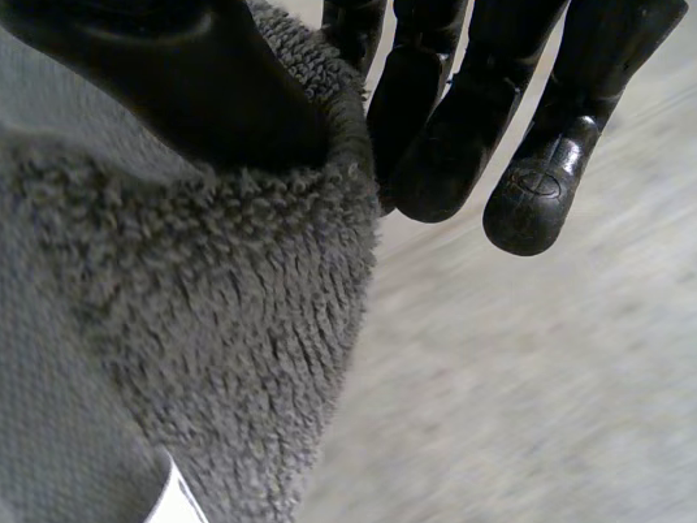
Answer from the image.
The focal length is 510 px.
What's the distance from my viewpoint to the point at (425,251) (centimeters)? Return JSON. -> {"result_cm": 64.0}
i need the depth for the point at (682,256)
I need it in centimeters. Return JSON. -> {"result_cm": 63.4}
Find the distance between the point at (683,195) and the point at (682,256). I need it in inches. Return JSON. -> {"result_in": 3.7}
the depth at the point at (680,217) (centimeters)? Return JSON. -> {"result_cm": 65.8}
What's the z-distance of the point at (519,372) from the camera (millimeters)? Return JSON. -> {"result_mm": 573}
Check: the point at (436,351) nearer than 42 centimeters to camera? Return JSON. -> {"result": false}
